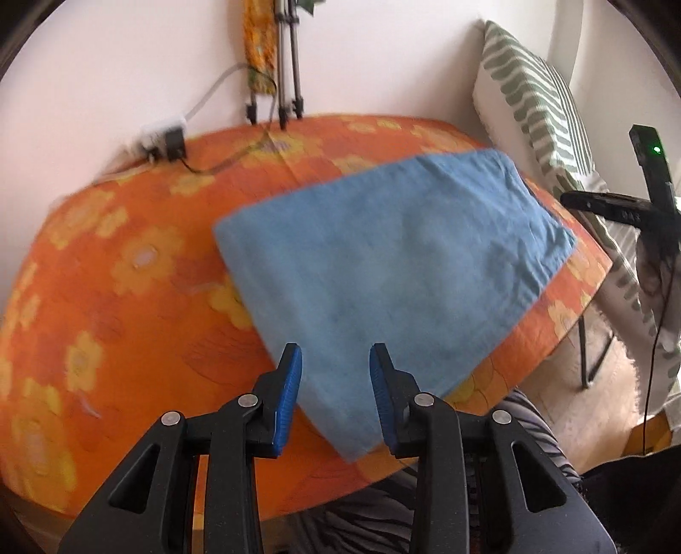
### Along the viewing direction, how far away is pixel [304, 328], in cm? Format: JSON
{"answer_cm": 18.4}

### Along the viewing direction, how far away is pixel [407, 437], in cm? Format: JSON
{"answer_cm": 6.2}

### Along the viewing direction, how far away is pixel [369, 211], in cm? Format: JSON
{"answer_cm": 26.3}

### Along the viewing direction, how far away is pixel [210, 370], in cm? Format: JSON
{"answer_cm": 17.1}

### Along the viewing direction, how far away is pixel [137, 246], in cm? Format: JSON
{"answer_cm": 24.2}

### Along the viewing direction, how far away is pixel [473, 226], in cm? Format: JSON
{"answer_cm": 26.1}

